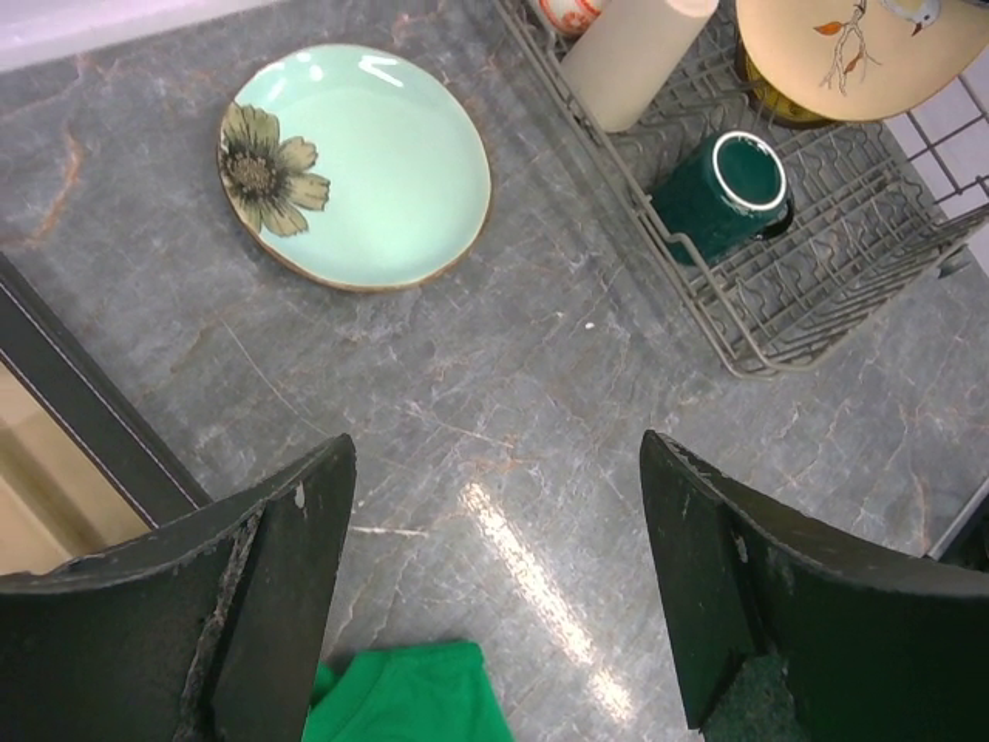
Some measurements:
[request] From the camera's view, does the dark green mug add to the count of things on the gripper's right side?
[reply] yes
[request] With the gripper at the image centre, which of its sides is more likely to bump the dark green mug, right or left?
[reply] right
